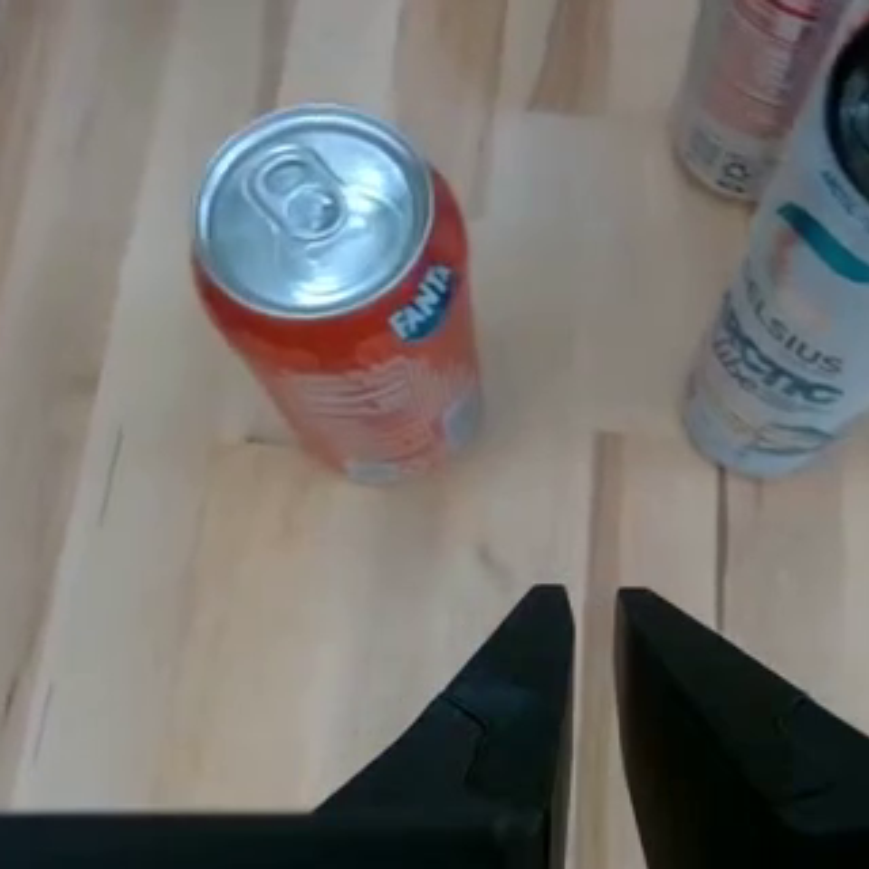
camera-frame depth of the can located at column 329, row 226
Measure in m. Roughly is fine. Looks like 0.20 m.
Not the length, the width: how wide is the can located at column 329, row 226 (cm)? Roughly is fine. 6 cm, roughly.
